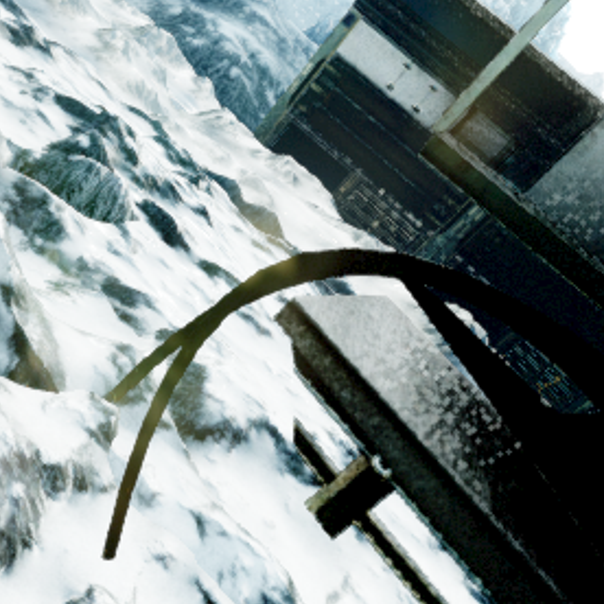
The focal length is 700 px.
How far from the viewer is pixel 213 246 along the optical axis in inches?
170

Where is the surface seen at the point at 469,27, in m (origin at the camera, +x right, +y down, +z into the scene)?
(2.17, -3.80, 10.66)

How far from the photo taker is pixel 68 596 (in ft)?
3.82

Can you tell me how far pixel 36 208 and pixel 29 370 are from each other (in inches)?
51.4

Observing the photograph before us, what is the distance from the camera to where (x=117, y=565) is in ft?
4.41

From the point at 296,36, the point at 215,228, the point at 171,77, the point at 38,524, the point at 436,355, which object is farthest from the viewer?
the point at 296,36

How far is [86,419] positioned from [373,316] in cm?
89

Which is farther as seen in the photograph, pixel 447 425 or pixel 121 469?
pixel 121 469

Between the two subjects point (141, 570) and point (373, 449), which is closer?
point (373, 449)

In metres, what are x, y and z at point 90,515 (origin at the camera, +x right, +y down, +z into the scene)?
(-0.45, 0.45, 1.40)

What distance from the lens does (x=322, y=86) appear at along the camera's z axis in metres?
12.0

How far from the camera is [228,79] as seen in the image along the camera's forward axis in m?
15.3

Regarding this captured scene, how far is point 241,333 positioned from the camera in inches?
132

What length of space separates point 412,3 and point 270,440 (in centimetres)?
985

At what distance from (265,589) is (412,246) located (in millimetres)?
10905

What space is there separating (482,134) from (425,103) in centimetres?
179

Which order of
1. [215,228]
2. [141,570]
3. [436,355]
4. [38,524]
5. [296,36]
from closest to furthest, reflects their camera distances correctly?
[436,355] < [38,524] < [141,570] < [215,228] < [296,36]

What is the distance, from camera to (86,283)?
99.4 inches

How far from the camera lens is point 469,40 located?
35.5 feet

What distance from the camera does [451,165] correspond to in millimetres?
8450

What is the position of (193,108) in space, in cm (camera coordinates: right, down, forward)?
(-210, -360, 1307)

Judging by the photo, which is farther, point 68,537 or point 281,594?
point 281,594

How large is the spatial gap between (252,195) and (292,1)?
1015 inches
